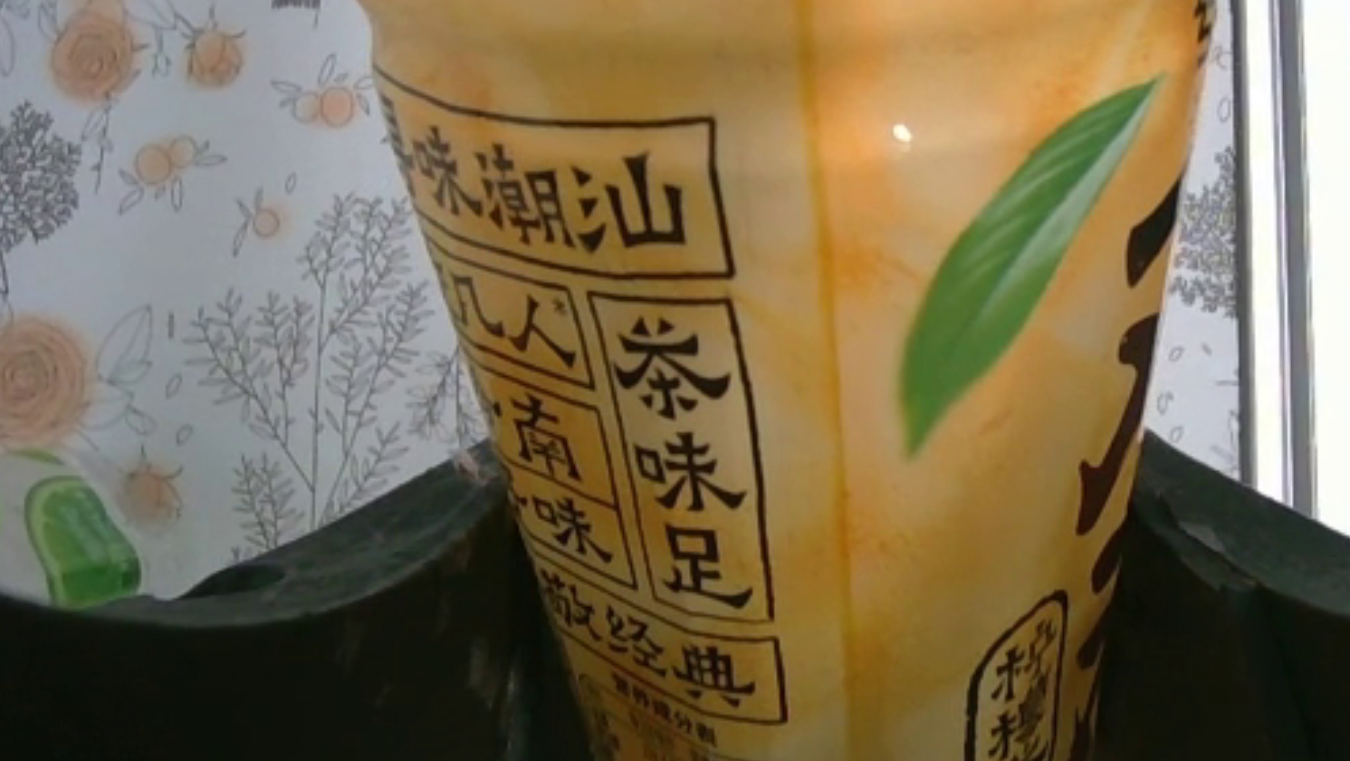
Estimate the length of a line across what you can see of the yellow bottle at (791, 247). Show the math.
True size: about 5.2 cm
Endpoints: (427, 247), (1172, 247)
Apparent size = 1172 - 427 = 745 px
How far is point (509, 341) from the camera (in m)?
0.071
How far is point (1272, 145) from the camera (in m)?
0.341
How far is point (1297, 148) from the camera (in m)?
0.341
